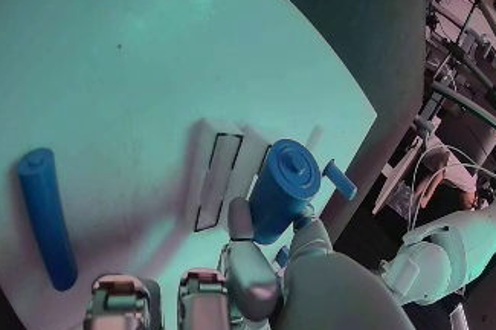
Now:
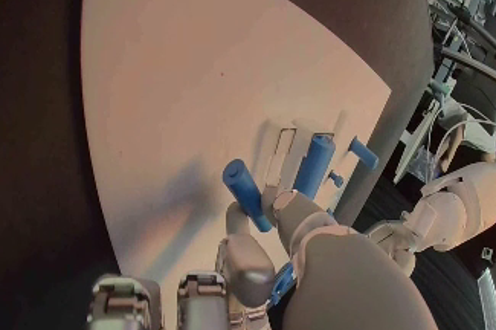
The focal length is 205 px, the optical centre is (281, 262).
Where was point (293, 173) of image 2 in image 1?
[246, 193]
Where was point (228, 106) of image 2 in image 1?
[139, 93]
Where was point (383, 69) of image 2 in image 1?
[370, 87]
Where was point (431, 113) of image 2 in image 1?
[414, 149]
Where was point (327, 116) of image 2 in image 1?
[298, 129]
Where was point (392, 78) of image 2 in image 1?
[380, 102]
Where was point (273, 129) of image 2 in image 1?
[210, 132]
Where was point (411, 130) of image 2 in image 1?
[393, 164]
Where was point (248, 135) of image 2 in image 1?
[174, 137]
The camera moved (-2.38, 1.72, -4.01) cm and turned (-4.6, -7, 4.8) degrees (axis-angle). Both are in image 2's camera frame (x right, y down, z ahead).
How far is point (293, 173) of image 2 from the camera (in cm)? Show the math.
Same point in image 1: (246, 193)
Lens distortion: too large to triangulate
Estimated depth ≈ 17.5 cm
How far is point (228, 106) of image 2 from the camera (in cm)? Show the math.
Same point in image 1: (139, 93)
Lens distortion: too large to triangulate
Estimated depth ≈ 10.3 cm
